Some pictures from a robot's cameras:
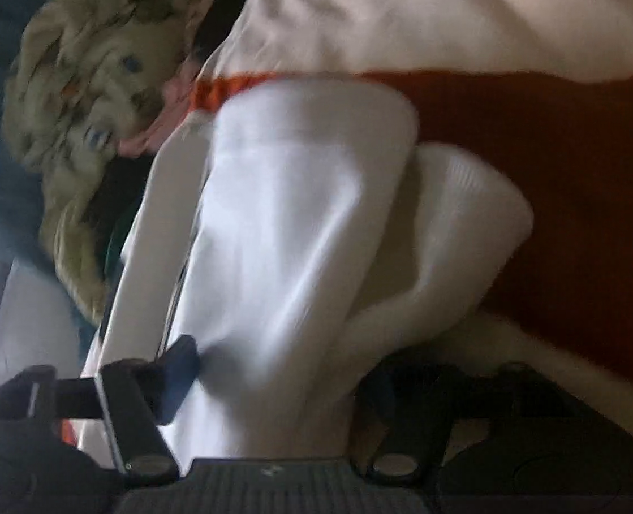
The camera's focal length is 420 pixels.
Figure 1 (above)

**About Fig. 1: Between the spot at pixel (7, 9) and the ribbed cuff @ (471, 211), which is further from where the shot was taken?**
The spot at pixel (7, 9)

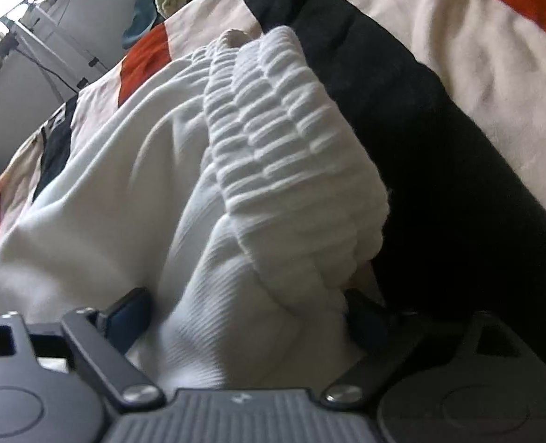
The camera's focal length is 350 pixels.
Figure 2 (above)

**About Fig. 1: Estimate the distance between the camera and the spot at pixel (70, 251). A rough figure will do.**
1.01 m

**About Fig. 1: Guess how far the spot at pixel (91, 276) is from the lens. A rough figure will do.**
1.02 m

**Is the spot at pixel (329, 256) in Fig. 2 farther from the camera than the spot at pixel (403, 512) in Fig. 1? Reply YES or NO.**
YES

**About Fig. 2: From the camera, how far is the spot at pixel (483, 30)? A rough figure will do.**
0.19 m

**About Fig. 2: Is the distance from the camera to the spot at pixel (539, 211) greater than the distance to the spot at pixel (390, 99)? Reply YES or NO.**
NO

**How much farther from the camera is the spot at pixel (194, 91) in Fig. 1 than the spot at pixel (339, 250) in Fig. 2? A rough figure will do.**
0.29 m

